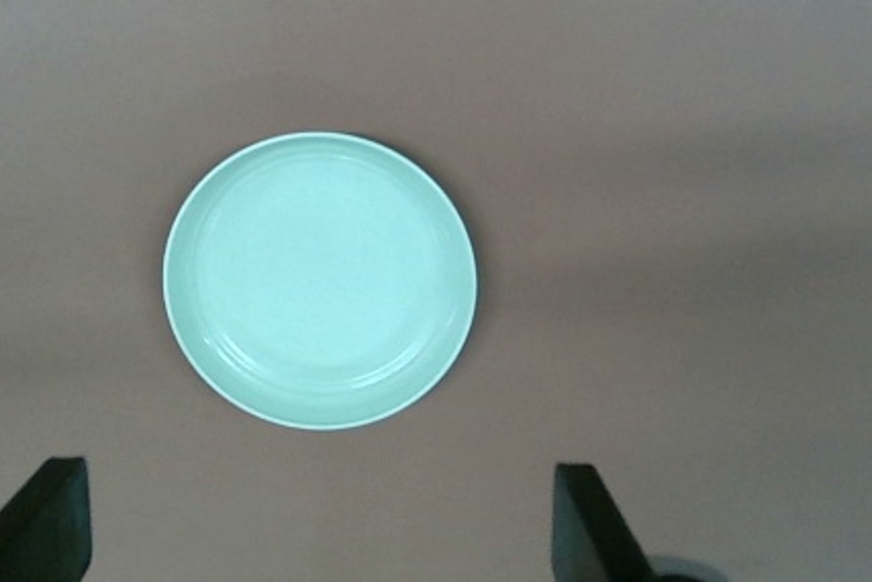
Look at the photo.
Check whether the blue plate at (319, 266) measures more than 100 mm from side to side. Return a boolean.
True
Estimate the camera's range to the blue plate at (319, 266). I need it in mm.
521 mm
